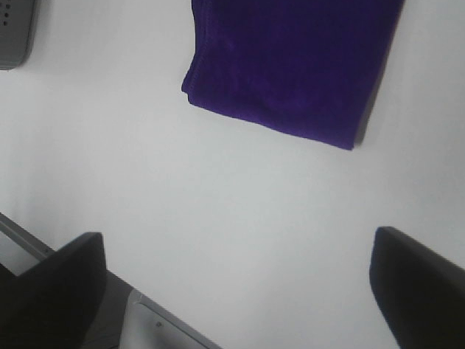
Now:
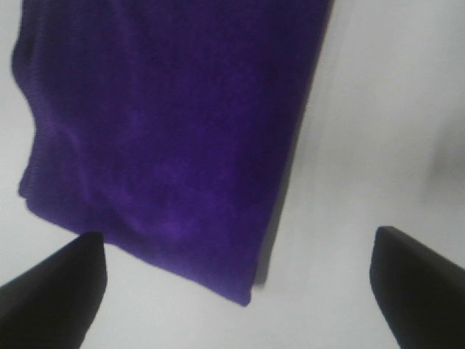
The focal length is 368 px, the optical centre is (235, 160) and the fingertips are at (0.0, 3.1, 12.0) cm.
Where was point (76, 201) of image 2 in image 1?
[225, 91]
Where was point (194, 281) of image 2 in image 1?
[312, 139]
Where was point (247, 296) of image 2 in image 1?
[352, 145]
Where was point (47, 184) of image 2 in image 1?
[205, 81]
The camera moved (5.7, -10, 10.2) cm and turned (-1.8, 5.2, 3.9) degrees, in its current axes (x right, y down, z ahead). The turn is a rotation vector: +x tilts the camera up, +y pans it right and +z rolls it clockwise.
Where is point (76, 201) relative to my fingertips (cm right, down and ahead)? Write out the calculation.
In image 1: (225, 91)
Lens distortion: small
With the camera's turn undone = (225, 91) rotated by (1.8, -5.2, -3.9) degrees = (186, 80)
Shift in y = 80 - 201 = -121 px
Pixels from centre = 80 - 160 = -80 px
Depth = (focal length * move down - pixels from centre * move ahead) / shift = (368 * (-10) - (-80) * 10.2) / (-121) = (-3680 - (-816)) / (-121) = -2864 / (-121) = 23.7 cm
Right of the camera = (x - centre x) * depth / focal length = (76 - 235) * 23.7 / 368 = -10.2 cm
Down from the camera = (y - centre y) * depth / focal length = (201 - 160) * 23.7 / 368 = 2.6 cm
From the fingertips = (right, down, depth) - fingertips = (-10.2, 2.6, 23.7) - (0.0, 3.1, 12.0) = (-10.2, -0.5, 11.7) cm
Would the fingertips close on that exact spot? no
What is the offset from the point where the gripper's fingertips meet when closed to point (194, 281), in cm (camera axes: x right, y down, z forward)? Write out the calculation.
In image 1: (312, 139)
Lens distortion: small
With the camera's turn undone = (312, 139) rotated by (1.8, -5.2, -3.9) degrees = (276, 124)
Shift in y = 124 - 281 = -157 px
Pixels from centre = 124 - 160 = -36 px
Depth = (focal length * move down - pixels from centre * move ahead) / shift = (368 * (-10) - (-36) * 10.2) / (-157) = (-3680 - (-367.2)) / (-157) = -3312.8 / (-157) = 21.1 cm
Right of the camera = (x - centre x) * depth / focal length = (194 - 235) * 21.1 / 368 = -2.4 cm
Down from the camera = (y - centre y) * depth / focal length = (281 - 160) * 21.1 / 368 = 6.9 cm
From the fingertips = (right, down, depth) - fingertips = (-2.4, 6.9, 21.1) - (0.0, 3.1, 12.0) = (-2.4, 3.8, 9.1) cm
Would the fingertips close on that exact spot? no
